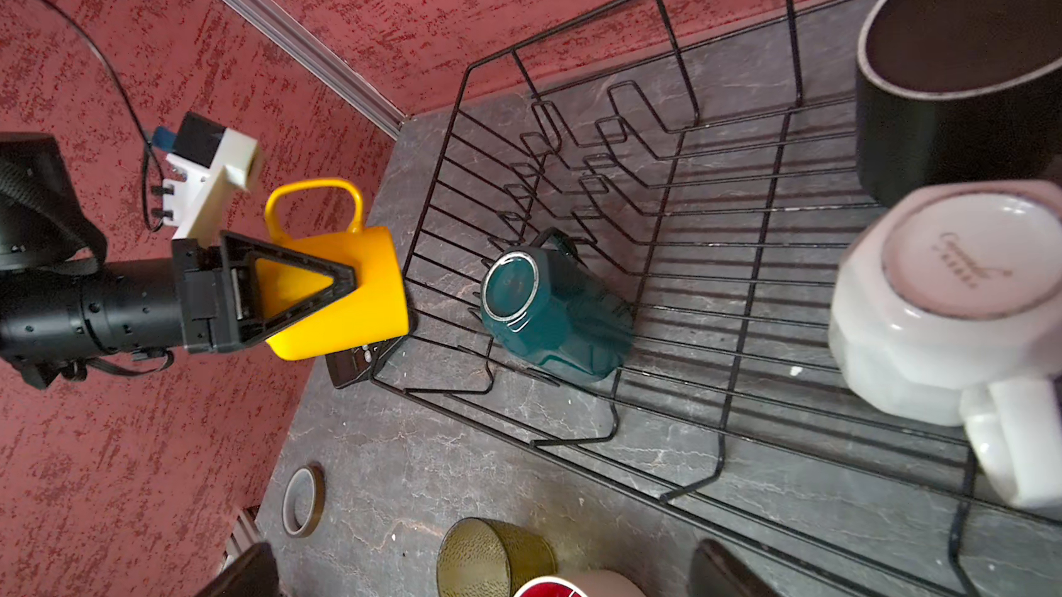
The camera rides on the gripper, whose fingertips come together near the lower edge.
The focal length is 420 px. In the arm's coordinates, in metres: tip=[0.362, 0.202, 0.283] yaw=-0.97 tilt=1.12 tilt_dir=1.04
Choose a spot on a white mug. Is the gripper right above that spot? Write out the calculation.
White mug: at (959, 299)
Going straight down, the gripper lands at: (744, 562)
Gap right in the picture: about 0.117 m
Gap up in the picture: about 0.076 m
Picture right, in the arm's axes = (cos(yaw), sin(yaw)) = (cos(-0.97), sin(-0.97)) = (0.565, -0.825)
Picture up, in the arm's axes = (-sin(yaw), cos(yaw)) = (0.825, 0.565)
Move = gap right * picture right + gap up * picture up = 0.117 * (0.565, -0.825) + 0.076 * (0.825, 0.565) = (0.129, -0.054) m
Goal = tip + move = (0.362, 0.202) + (0.129, -0.054) = (0.491, 0.148) m
Distance to move = sqrt(0.129^2 + (-0.054)^2) = 0.140 m
Lined up (within 0.02 m)? 0.140 >= 0.02, so no
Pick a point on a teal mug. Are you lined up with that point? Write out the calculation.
Teal mug: at (553, 312)
Going straight down, the gripper lands at: (744, 562)
Gap right in the picture: about -0.048 m
Gap up in the picture: about 0.135 m
Picture right, in the arm's axes = (cos(yaw), sin(yaw)) = (cos(-0.97), sin(-0.97)) = (0.565, -0.825)
Picture up, in the arm's axes = (-sin(yaw), cos(yaw)) = (0.825, 0.565)
Move = gap right * picture right + gap up * picture up = -0.048 * (0.565, -0.825) + 0.135 * (0.825, 0.565) = (0.084, 0.116) m
Goal = tip + move = (0.362, 0.202) + (0.084, 0.116) = (0.446, 0.318) m
Distance to move = sqrt(0.084^2 + 0.116^2) = 0.143 m
Lined up (within 0.02 m)? 0.143 >= 0.02, so no
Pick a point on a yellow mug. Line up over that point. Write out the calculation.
Yellow mug: at (368, 317)
Going straight down, the gripper lands at: (744, 562)
Gap right in the picture: about -0.157 m
Gap up in the picture: about 0.144 m
Picture right, in the arm's axes = (cos(yaw), sin(yaw)) = (cos(-0.97), sin(-0.97)) = (0.565, -0.825)
Picture up, in the arm's axes = (-sin(yaw), cos(yaw)) = (0.825, 0.565)
Move = gap right * picture right + gap up * picture up = -0.157 * (0.565, -0.825) + 0.144 * (0.825, 0.565) = (0.030, 0.211) m
Goal = tip + move = (0.362, 0.202) + (0.030, 0.211) = (0.392, 0.413) m
Distance to move = sqrt(0.030^2 + 0.211^2) = 0.213 m
Lined up already (within 0.02 m)? 0.213 >= 0.02, so no
